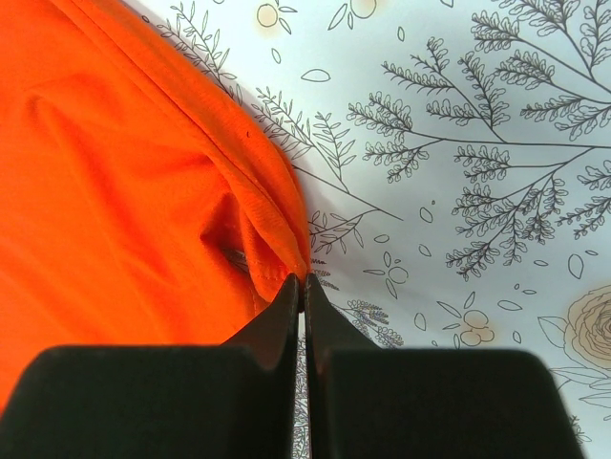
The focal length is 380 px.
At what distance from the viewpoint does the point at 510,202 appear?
0.137 meters

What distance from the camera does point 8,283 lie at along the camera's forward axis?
0.244m

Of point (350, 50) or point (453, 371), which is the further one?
point (350, 50)

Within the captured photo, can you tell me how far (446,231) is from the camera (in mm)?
148

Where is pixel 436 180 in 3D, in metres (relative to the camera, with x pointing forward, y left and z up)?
(0.143, -0.050, 0.020)

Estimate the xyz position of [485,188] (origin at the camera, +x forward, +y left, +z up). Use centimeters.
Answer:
(13.8, -6.6, 1.7)

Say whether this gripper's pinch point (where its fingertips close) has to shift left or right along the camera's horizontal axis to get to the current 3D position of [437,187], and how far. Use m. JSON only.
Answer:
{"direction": "right", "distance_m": 0.052}

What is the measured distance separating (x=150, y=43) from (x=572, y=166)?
0.165m

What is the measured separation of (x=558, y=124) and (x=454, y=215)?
0.045 metres

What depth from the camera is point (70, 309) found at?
23.7 centimetres

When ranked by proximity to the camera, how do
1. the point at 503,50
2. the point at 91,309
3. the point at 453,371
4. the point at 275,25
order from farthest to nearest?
the point at 91,309 → the point at 275,25 → the point at 503,50 → the point at 453,371

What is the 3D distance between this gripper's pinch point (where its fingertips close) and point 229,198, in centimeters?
4.9

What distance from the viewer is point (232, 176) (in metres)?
0.150

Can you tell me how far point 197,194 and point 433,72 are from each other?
0.108m

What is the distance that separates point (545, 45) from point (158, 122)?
0.480ft

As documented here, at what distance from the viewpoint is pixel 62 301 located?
0.775 feet

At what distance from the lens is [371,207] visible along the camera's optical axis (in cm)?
15.5

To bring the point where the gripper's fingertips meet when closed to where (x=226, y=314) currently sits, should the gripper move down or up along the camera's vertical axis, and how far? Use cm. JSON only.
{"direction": "down", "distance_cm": 2.0}

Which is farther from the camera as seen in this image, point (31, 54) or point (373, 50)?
point (31, 54)

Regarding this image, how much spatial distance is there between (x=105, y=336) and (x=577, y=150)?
10.29 inches

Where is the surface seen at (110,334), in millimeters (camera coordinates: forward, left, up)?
(233, 122, -63)

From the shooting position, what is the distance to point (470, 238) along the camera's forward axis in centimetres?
14.6

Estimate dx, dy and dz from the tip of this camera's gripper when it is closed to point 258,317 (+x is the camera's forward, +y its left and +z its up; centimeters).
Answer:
(-5.1, 1.1, -0.3)

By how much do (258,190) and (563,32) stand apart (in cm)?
11.5

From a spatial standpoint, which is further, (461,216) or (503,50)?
(461,216)

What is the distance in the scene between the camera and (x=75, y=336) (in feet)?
0.795

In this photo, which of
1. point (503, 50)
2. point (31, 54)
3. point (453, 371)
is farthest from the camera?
point (31, 54)
